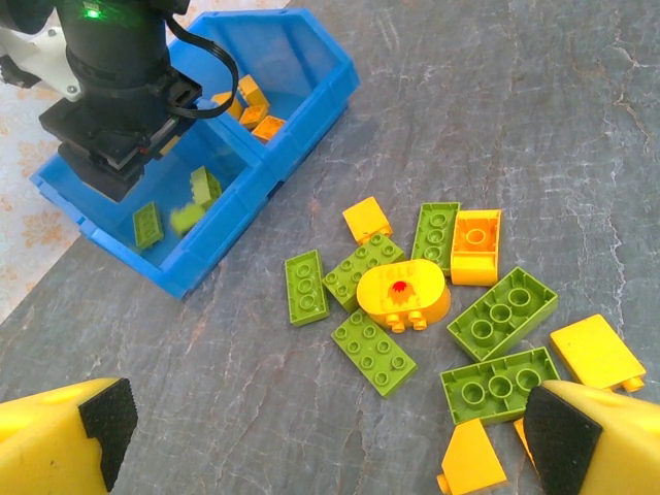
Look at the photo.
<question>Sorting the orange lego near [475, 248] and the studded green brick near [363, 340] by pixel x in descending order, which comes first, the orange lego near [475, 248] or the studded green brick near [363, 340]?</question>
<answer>the orange lego</answer>
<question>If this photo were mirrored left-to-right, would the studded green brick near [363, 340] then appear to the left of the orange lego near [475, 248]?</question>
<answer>no</answer>
